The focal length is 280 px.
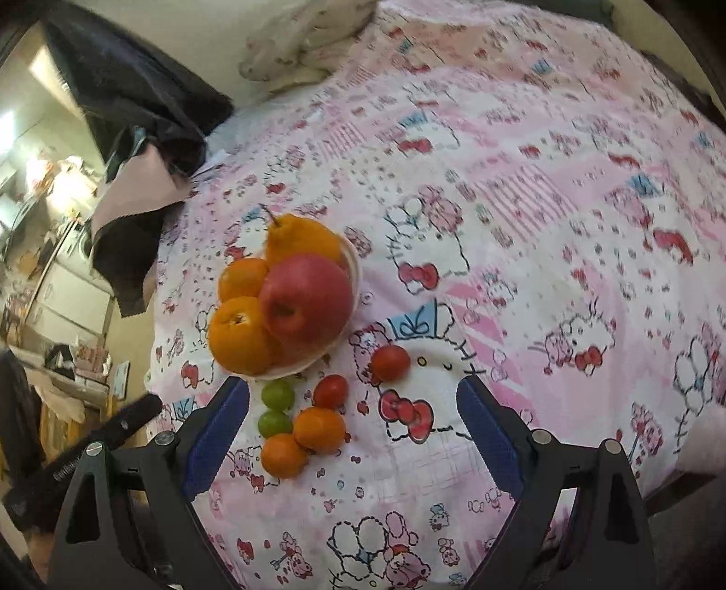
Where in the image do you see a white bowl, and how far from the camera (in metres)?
(356,263), 0.305 metres

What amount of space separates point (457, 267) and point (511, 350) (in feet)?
0.332

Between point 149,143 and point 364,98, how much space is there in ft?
2.052

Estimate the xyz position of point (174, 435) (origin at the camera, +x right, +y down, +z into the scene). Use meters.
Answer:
(-0.059, 0.044, 0.067)

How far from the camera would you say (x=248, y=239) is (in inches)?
17.45

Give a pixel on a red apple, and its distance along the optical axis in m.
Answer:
[306,301], 0.222 m

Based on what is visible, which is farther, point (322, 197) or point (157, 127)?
point (157, 127)

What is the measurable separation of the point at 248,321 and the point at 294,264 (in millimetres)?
73

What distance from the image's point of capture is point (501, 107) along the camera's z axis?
352 mm

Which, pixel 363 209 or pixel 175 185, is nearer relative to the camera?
pixel 363 209

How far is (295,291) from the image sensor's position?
0.728ft

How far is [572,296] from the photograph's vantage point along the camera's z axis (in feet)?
0.656

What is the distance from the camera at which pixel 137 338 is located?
1395 mm

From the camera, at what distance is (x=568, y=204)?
0.233 metres

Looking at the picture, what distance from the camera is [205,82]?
977 millimetres

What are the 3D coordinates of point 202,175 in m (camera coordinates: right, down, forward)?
(-0.475, -0.363, 0.695)

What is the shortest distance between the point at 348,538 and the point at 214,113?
164.1cm

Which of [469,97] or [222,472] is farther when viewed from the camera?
[469,97]

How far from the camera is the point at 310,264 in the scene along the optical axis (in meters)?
0.236
